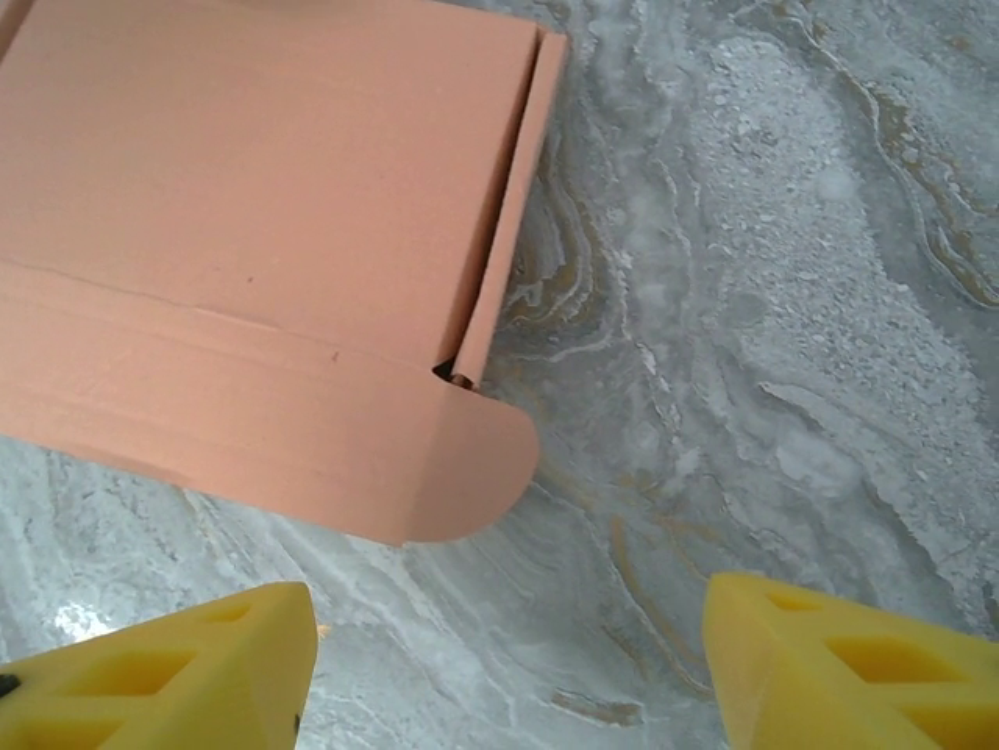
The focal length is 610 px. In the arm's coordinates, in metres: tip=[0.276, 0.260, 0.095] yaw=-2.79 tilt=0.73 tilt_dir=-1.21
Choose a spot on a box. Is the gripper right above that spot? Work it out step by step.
Box: at (261, 196)
Going straight down, the gripper lands at: (511, 584)
Gap right in the picture ≈ -0.061 m
Gap up in the picture ≈ 0.096 m
Picture right, in the arm's axes = (cos(yaw), sin(yaw)) = (cos(-2.79), sin(-2.79)) = (-0.939, -0.344)
Picture up, in the arm's axes = (-sin(yaw), cos(yaw)) = (0.344, -0.939)
Move = gap right * picture right + gap up * picture up = -0.061 * (-0.939, -0.344) + 0.096 * (0.344, -0.939) = (0.090, -0.069) m
Goal = tip + move = (0.276, 0.260) + (0.090, -0.069) = (0.366, 0.191) m
Distance to move = sqrt(0.090^2 + (-0.069)^2) = 0.113 m
Lined up (within 0.02 m)? 0.113 >= 0.02, so no
